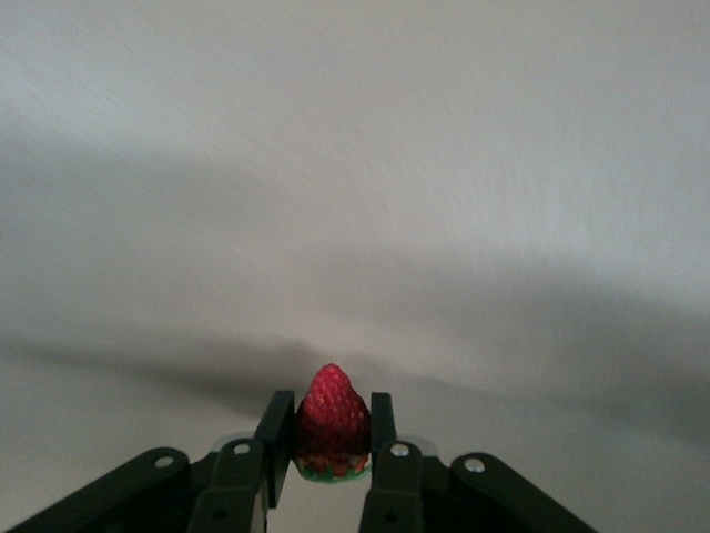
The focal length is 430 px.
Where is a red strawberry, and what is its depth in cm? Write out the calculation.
Pixel: (334, 415)
Edge pixels: (332, 364), (332, 475)
Apparent size = 475 − 364 = 111 px
Actual size ≈ 3.7 cm
Depth = focal length × actual size ÷ apparent size = 430 × 3.7 ÷ 111 = 14.3 cm
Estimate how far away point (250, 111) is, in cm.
16.9
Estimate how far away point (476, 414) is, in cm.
20.0
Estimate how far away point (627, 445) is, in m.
0.212
